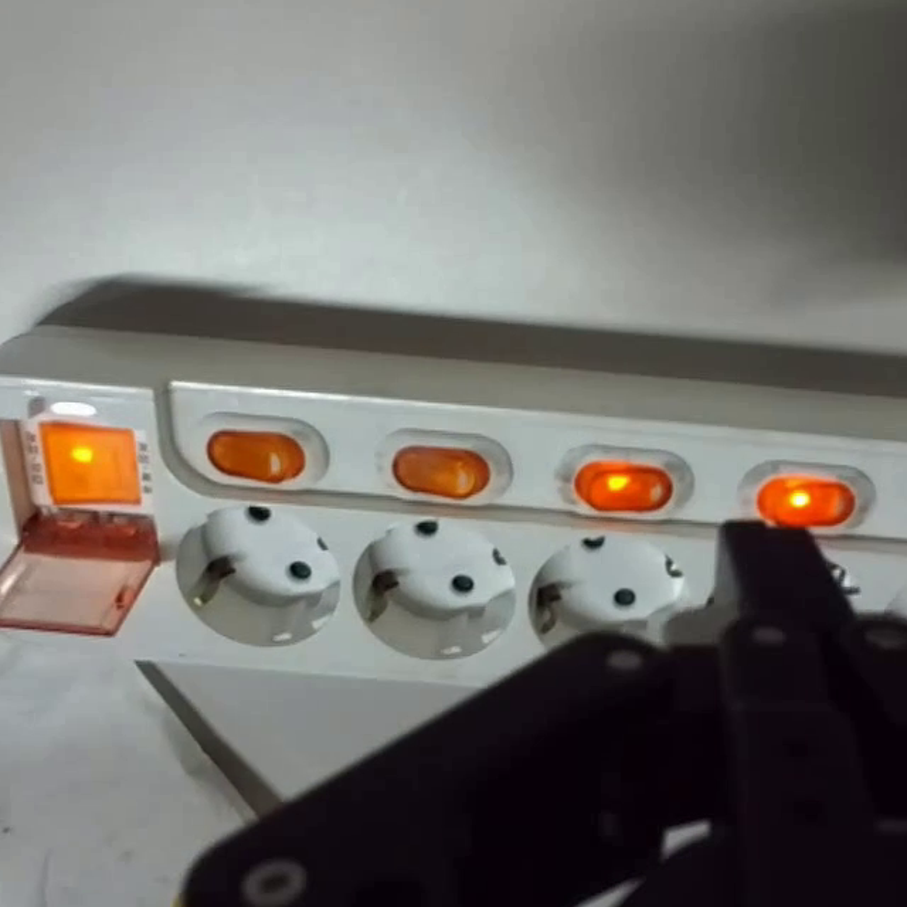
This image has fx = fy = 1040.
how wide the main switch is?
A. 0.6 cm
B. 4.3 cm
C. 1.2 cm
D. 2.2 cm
D
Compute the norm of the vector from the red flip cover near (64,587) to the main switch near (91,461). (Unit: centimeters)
2.9 cm.
